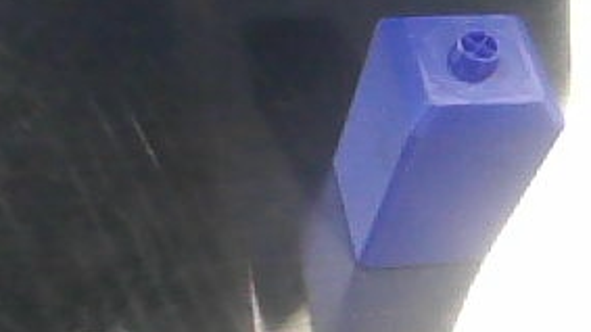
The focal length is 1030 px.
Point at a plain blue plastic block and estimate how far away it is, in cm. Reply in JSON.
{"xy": [452, 128], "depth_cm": 27.7}
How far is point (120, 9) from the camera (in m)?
0.39
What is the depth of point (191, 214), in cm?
33.2
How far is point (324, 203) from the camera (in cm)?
33.9
